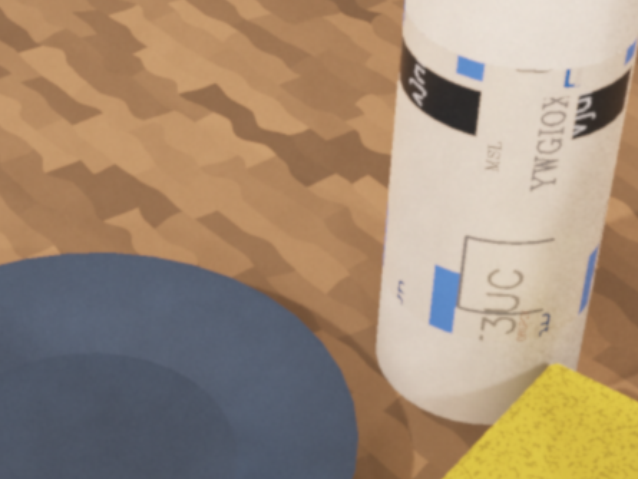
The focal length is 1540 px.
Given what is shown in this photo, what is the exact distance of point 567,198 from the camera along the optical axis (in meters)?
0.51

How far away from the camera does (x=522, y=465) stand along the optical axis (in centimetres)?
50.7

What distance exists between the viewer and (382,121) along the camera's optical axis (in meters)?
0.72

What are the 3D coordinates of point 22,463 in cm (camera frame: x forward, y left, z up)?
(53.2, 10.2, -7.7)

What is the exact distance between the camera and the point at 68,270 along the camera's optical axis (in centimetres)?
59.4

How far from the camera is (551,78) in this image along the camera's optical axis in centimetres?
47.3

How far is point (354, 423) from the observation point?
532mm

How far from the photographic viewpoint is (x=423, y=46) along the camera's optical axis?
1.599ft

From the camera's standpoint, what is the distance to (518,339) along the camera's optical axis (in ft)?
1.77

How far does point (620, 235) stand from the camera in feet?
2.15
